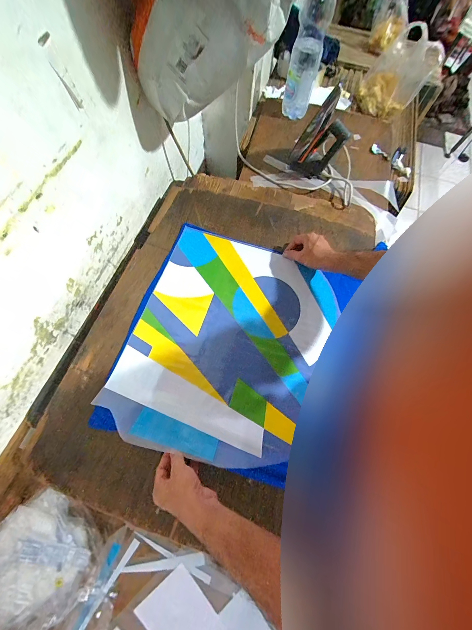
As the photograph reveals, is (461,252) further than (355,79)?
No

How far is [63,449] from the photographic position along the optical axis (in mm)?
480

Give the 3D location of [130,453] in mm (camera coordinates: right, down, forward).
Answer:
(-200, 265, 483)

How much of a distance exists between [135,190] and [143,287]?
0.264m

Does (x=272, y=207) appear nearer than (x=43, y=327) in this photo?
No

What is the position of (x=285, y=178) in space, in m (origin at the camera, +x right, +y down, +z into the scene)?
(0.153, -0.421, 0.786)

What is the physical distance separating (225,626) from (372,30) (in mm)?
1880

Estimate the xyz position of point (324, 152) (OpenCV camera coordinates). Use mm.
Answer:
(264, -484, 755)

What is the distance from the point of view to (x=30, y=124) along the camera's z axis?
367 mm

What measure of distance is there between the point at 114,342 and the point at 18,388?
19.0 cm

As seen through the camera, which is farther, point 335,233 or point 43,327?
point 335,233

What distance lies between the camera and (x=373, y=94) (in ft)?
2.949

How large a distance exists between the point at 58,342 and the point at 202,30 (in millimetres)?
650

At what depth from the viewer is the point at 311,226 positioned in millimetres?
731

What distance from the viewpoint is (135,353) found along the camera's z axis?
553 mm

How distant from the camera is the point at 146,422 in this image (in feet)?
1.570

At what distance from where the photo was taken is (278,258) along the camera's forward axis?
2.169ft

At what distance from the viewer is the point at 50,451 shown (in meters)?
0.481

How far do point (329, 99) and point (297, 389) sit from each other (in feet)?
2.327

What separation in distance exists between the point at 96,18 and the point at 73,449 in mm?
746

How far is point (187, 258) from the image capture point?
0.653 meters

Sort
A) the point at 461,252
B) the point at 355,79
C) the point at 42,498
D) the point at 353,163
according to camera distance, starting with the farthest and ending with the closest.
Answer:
1. the point at 355,79
2. the point at 353,163
3. the point at 42,498
4. the point at 461,252

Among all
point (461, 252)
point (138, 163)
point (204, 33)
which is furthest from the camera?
point (138, 163)
